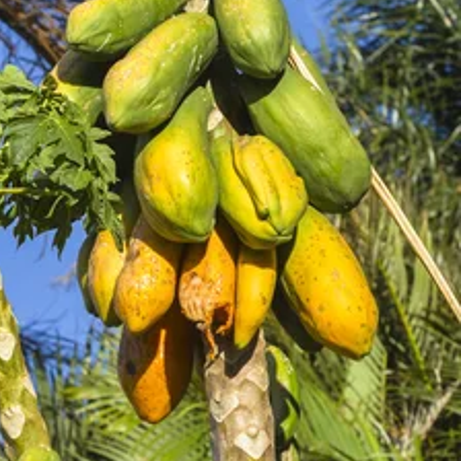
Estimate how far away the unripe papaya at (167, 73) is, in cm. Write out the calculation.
Edges: (107, 124), (213, 18)
Physical size ≈ 19.1 cm
Apparent size = √((213 − 107)² + (124 − 18)²) = 150 px
Focal length ≈ 2800 px
Depth = focal length × physical size ÷ apparent size = 2800 × 19.1 ÷ 150 = 356.5 cm
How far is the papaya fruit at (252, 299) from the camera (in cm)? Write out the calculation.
Edges: (249, 249), (243, 350)
Physical size ≈ 12.9 cm
Apparent size = √((249 − 243)² + (350 − 249)²) = 101 px
Depth = focal length × physical size ÷ apparent size = 2800 × 12.9 ÷ 101 = 357.6 cm
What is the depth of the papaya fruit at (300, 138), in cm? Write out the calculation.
Edges: (241, 77), (346, 212)
Physical size ≈ 22.1 cm
Apparent size = √((346 − 241)² + (212 − 77)²) = 171 px
Depth = focal length × physical size ÷ apparent size = 2800 × 22.1 ÷ 171 = 361.9 cm
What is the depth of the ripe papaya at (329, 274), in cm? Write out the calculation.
Edges: (300, 220), (367, 355)
Physical size ≈ 19.5 cm
Apparent size = √((367 − 300)² + (355 − 220)²) = 151 px
Depth = focal length × physical size ÷ apparent size = 2800 × 19.5 ÷ 151 = 361.6 cm
